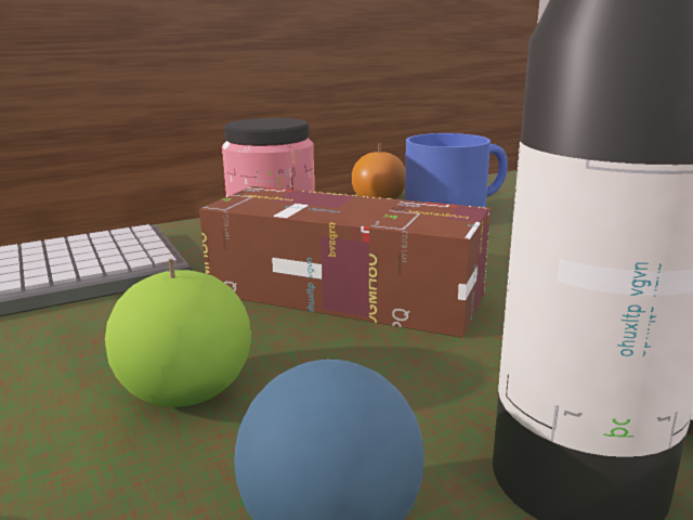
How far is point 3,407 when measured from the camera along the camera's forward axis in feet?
1.088

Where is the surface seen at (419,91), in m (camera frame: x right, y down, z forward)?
(0.116, -0.267, 0.961)

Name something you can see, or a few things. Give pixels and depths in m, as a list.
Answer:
- ball [329, 446]: 0.202 m
- box [351, 256]: 0.410 m
- mug [452, 169]: 0.597 m

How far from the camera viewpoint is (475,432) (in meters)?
0.305

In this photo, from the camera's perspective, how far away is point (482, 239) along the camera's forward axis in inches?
16.59

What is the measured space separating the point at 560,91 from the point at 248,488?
171 millimetres

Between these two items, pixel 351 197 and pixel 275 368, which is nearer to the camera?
pixel 275 368

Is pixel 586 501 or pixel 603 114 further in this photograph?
pixel 586 501

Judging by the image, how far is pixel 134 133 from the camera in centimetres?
77.9

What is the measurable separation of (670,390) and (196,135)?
2.333 feet

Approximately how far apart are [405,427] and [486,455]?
91 millimetres

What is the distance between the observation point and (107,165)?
0.775 m

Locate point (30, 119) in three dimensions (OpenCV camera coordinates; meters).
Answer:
(-0.375, -0.166, 0.719)

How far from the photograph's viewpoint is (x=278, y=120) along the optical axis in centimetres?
59.4

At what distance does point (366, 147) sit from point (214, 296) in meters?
0.670

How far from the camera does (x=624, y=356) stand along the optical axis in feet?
0.696

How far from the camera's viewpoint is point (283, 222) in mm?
422

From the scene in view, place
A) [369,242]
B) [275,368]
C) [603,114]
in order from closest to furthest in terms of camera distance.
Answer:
[603,114] < [275,368] < [369,242]
